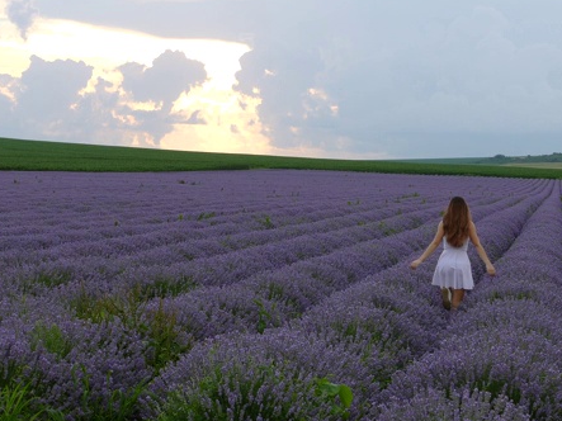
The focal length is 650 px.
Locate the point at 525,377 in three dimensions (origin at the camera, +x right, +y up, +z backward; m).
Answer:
(1.59, -1.08, -4.16)

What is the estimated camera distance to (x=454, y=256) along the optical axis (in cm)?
784

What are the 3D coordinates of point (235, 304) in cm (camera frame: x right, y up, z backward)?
(-44, -92, -636)

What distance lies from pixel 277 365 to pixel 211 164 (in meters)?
58.4

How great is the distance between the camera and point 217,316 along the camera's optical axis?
19.8 feet

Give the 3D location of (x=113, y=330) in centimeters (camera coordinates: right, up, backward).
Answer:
(-124, -89, -490)

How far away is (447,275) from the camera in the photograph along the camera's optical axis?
772 centimetres

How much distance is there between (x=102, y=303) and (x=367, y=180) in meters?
39.7

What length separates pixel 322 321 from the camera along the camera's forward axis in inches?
221

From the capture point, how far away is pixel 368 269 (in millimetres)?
9822

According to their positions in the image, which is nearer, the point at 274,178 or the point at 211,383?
the point at 211,383

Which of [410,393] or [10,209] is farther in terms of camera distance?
[10,209]

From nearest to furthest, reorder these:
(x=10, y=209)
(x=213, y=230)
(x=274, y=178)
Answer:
(x=213, y=230)
(x=10, y=209)
(x=274, y=178)

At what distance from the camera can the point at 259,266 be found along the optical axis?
943 cm

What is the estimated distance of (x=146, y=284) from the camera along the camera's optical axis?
25.4 feet

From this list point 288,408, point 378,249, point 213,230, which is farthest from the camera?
point 213,230

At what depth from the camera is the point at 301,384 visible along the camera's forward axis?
373 centimetres

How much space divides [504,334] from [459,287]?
264 cm

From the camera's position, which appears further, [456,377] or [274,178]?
[274,178]

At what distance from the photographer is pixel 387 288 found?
23.4ft

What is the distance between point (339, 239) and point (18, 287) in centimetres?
638

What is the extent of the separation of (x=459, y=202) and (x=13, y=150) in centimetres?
6574

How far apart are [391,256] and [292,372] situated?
6957mm
